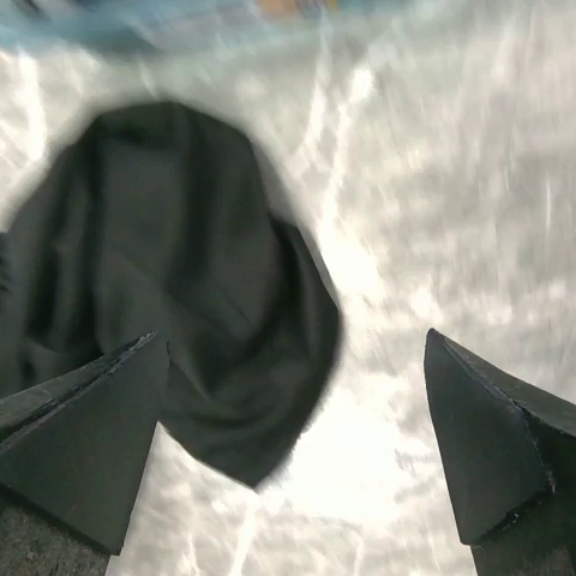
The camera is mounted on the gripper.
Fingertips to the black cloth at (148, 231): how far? 170 millimeters
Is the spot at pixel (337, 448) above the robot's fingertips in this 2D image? no
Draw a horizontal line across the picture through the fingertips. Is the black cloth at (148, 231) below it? no
